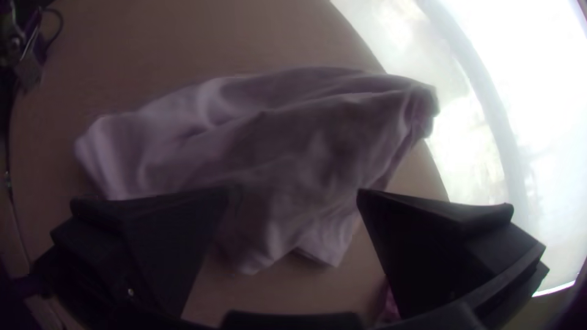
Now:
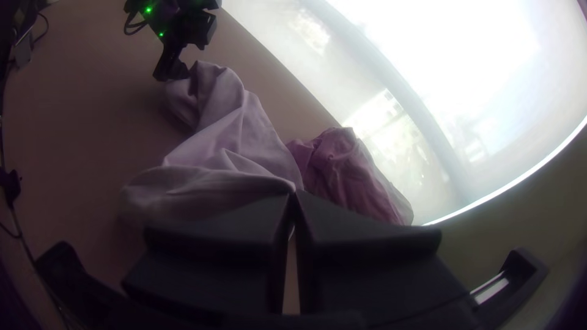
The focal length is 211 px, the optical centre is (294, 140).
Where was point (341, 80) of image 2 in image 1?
[463, 145]
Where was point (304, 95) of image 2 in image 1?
[432, 176]
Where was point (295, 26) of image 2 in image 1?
[428, 60]
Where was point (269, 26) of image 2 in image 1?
[394, 48]
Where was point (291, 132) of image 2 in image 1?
hidden
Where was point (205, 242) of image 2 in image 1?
on the gripper
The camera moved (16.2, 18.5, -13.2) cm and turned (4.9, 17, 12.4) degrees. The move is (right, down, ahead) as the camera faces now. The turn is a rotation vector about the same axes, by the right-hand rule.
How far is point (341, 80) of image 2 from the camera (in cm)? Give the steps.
Match in image 1: (463, 145)
Lens distortion: too large to triangulate
Depth by eye ≈ 71.8 cm
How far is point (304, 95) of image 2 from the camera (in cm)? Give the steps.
Match in image 1: (432, 176)
Lens distortion: too large to triangulate
Depth by eye ≈ 58.0 cm
